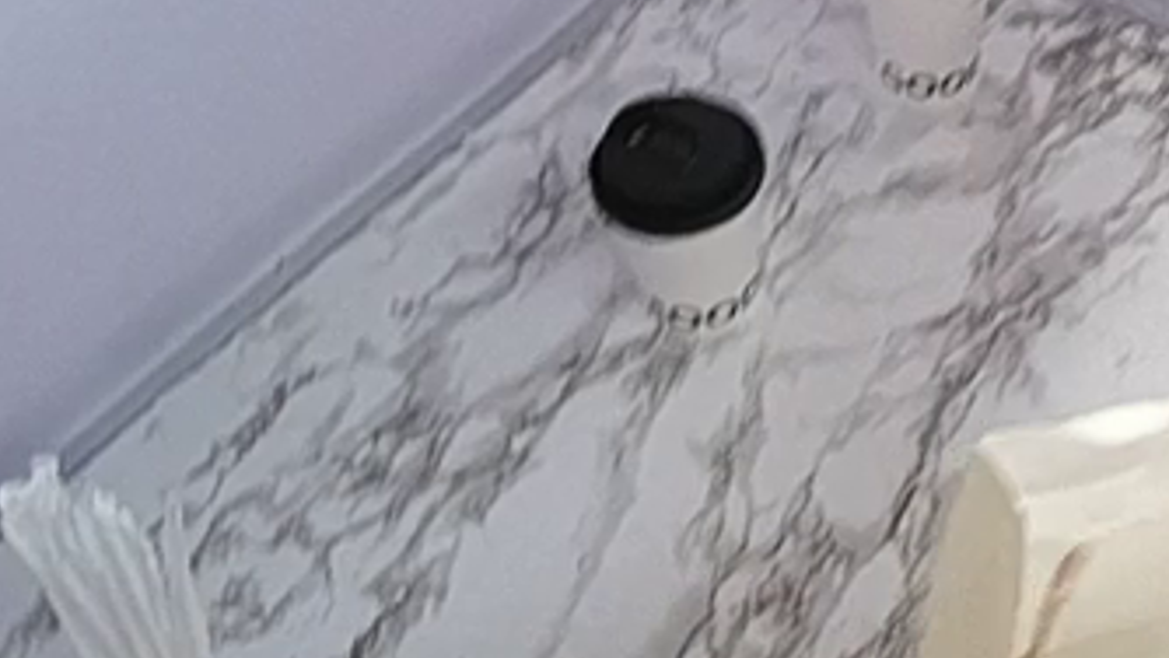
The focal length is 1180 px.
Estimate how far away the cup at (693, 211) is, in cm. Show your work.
Real span ≈ 8.2 cm
Endpoints: (600, 211), (764, 211)
Span in the image = 764 - 600 = 164 px
Distance = focal length * real span / span in the image = 1180 * 8.2 / 164 = 59.0 cm
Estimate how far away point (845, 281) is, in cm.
61.5
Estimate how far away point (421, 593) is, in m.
0.569
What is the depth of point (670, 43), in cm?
77.6
